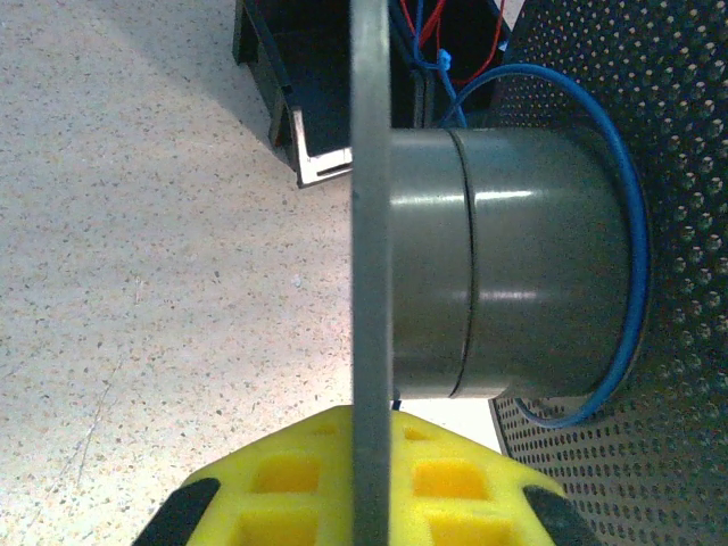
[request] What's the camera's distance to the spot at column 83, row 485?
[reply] About 0.287 meters.
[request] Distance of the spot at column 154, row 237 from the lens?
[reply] About 0.344 meters.
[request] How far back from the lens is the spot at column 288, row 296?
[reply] About 0.364 meters.
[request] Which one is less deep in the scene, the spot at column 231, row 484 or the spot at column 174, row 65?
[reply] The spot at column 231, row 484.
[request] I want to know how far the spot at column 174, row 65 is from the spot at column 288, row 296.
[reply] About 0.230 meters.
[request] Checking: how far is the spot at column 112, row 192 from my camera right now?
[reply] About 0.343 meters.
